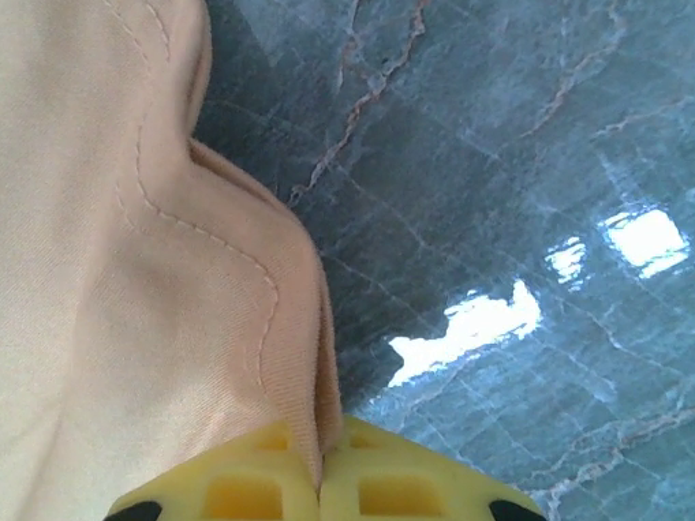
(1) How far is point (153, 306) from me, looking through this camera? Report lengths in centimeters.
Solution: 10.5
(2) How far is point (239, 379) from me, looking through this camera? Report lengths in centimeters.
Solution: 10.5
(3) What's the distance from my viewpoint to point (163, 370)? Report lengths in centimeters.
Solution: 11.0
